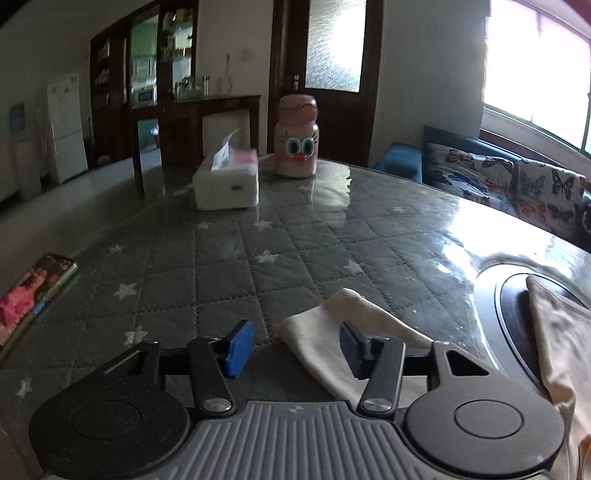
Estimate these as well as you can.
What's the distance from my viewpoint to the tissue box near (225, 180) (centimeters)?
33.5 centimeters
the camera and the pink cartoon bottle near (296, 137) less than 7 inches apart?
no
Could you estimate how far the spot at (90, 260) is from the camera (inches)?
9.9 inches
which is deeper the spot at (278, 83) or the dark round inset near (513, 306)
the spot at (278, 83)
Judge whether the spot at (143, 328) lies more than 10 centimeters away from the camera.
yes
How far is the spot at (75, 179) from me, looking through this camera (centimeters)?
258.1 centimeters
